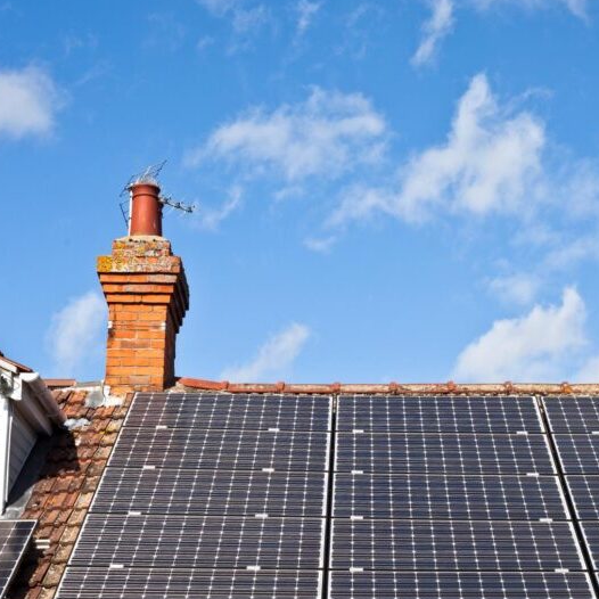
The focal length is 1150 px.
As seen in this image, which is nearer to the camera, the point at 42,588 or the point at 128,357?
the point at 42,588

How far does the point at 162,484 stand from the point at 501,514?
10.8 ft

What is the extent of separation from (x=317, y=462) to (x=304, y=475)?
0.85ft

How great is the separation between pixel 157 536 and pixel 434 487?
106 inches

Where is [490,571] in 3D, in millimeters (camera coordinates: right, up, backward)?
(1652, -2353, -9904)

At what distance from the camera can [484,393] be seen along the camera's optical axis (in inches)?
535

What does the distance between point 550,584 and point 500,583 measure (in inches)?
16.7

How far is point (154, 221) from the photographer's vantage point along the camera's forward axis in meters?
14.8

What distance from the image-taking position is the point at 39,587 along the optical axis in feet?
33.7

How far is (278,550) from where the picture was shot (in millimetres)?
10195

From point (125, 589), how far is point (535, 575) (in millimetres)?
3530

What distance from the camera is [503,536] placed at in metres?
10.3

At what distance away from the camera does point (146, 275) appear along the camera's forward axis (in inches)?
553

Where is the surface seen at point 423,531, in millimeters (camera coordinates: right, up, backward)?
(1126, -2112, -10421)

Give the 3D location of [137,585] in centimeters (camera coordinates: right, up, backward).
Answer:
(-140, -248, -988)

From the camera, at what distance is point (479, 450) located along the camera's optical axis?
38.3 ft

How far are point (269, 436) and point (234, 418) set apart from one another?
564 mm

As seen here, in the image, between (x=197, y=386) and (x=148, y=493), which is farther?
(x=197, y=386)

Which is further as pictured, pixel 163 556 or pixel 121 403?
pixel 121 403

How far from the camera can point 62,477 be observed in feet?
39.1

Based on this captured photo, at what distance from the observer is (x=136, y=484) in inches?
441
